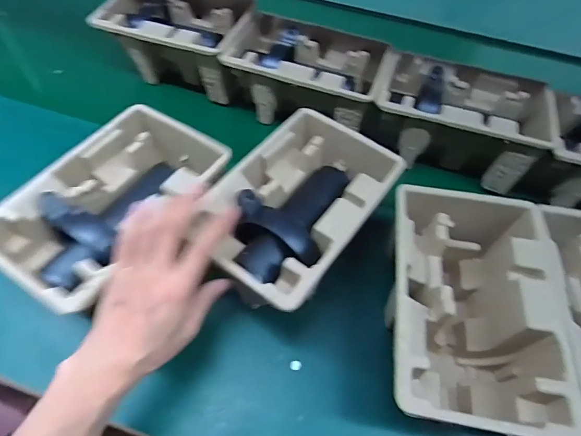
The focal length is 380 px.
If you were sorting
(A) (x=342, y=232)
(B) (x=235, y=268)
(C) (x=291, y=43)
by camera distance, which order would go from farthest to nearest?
(C) (x=291, y=43) → (A) (x=342, y=232) → (B) (x=235, y=268)

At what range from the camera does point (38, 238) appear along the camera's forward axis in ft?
1.24

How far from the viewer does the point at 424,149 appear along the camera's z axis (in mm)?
538

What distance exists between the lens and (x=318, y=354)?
41.1 centimetres

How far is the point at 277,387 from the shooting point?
0.40 meters

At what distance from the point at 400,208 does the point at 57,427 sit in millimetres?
341

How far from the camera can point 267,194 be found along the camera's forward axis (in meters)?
0.40

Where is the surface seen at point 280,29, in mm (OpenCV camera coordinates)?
(-15, -292, 589)

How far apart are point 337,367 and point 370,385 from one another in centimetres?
3.7

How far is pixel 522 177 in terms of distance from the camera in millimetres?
512

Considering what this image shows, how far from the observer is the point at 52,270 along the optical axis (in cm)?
36.1

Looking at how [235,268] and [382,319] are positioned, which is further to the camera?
[382,319]

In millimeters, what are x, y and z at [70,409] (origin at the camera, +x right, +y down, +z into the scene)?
(-158, 137, 272)

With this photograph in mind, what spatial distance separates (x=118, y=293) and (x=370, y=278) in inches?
10.18

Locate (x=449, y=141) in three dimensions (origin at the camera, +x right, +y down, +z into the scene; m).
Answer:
(0.213, -0.103, 0.507)

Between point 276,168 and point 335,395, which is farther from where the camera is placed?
point 276,168

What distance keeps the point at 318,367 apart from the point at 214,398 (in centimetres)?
11.3

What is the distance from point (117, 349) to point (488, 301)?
14.17 inches

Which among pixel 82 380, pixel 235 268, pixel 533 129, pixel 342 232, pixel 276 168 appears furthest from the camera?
pixel 533 129

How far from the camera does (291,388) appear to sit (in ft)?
1.31

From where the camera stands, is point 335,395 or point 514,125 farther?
point 514,125

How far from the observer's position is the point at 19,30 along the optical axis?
1541 mm

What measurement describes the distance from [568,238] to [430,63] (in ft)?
1.00
